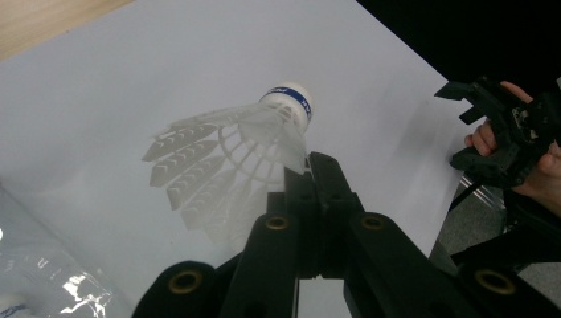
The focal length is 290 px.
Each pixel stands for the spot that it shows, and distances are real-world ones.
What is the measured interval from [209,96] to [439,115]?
14.56 inches

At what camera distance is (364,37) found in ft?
1.561

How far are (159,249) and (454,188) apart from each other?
16.02 inches

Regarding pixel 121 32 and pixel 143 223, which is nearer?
pixel 143 223

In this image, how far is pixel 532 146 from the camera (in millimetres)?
324

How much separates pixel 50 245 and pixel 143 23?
0.263 metres

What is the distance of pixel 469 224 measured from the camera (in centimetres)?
134.1

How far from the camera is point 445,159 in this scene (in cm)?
44.1

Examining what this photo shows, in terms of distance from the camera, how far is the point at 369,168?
387 mm

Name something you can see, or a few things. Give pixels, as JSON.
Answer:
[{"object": "white shuttlecock", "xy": [238, 153]}]

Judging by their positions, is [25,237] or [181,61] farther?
[181,61]

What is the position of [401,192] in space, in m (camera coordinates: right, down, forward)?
(0.165, 0.046, 0.391)

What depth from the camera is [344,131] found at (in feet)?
1.295

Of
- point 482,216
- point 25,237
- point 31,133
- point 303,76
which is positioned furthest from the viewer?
point 482,216

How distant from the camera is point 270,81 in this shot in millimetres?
382

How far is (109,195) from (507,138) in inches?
17.24

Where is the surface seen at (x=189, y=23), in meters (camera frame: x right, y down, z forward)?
(-0.118, -0.176, 0.371)

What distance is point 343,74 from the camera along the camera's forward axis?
1.414 feet
